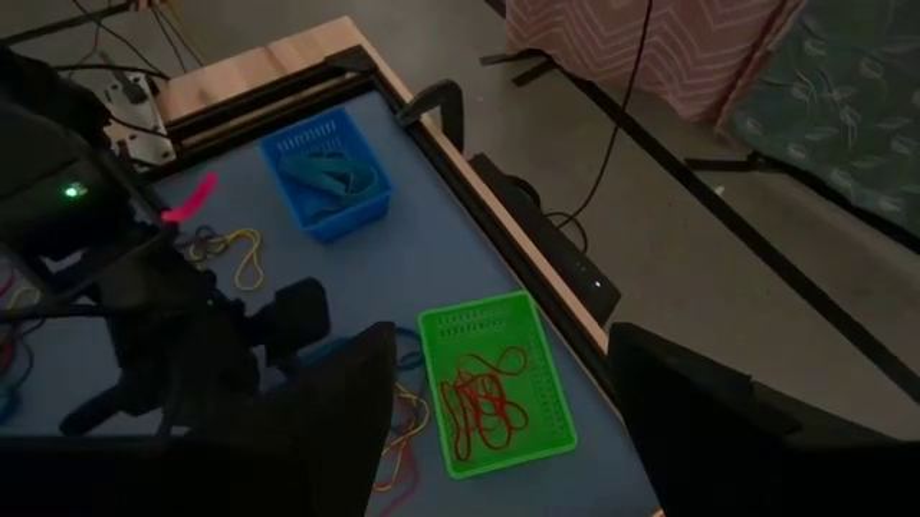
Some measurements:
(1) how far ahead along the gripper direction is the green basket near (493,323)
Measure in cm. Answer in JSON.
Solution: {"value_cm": 33.8}
